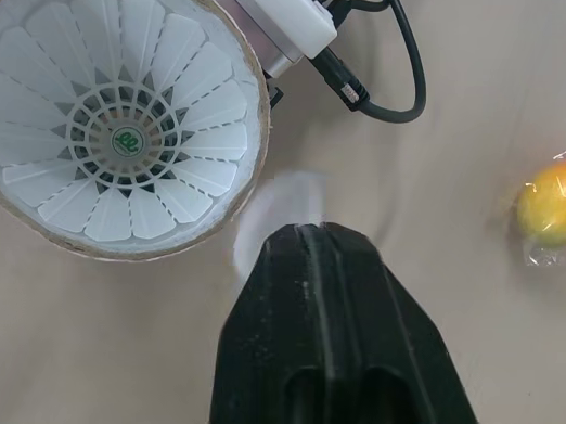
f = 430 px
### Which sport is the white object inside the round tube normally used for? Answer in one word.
badminton

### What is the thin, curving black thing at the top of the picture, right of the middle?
a black cable

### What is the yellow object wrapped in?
clear plastic

### Distance, the shuttlecock located at 113,136 to the spot at pixel 49,197? Answer in a sentence.
The distance of the shuttlecock located at 113,136 from the spot at pixel 49,197 is about 2.4 cm.

